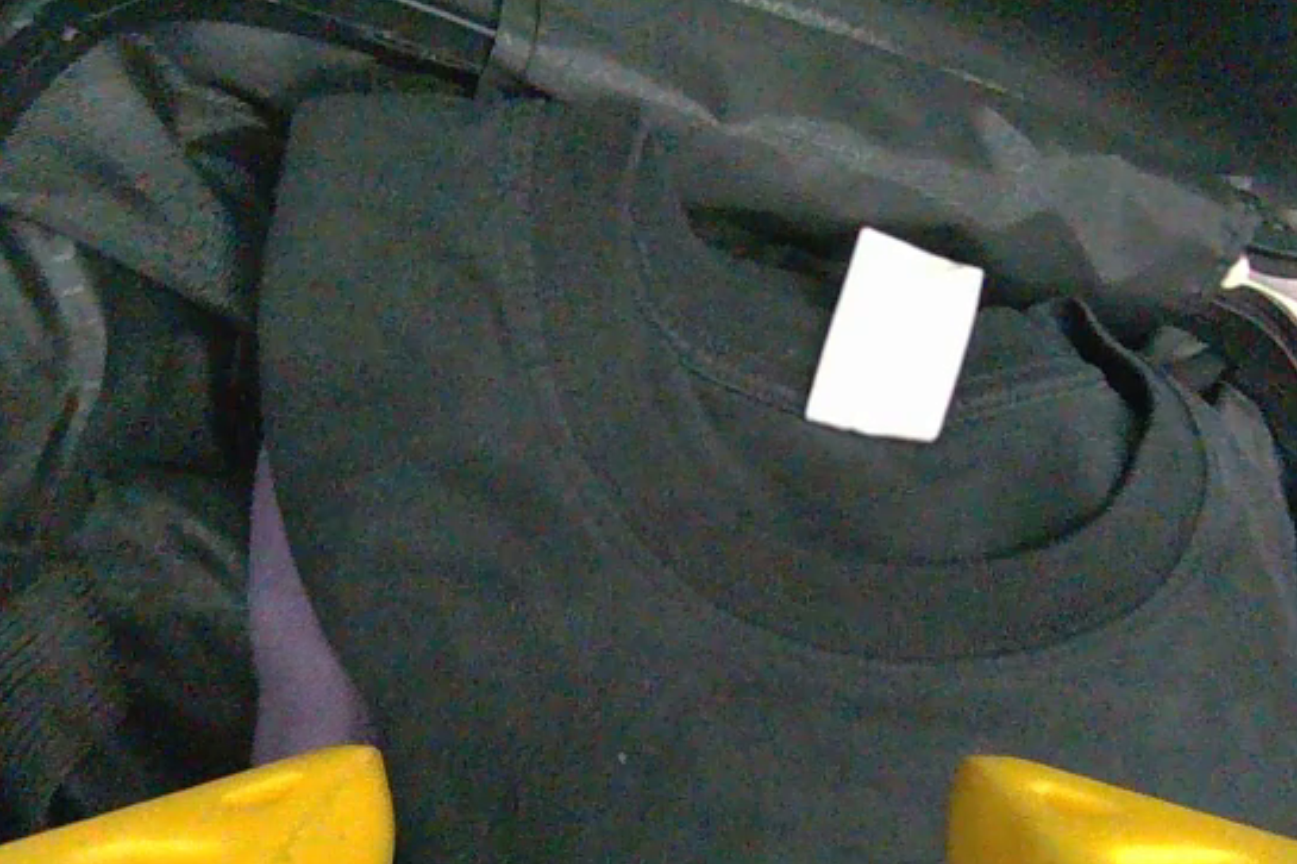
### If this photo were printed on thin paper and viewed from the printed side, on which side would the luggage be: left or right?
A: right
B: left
A

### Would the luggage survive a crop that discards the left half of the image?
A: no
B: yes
B

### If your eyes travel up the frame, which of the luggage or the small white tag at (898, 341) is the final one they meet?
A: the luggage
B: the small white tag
A

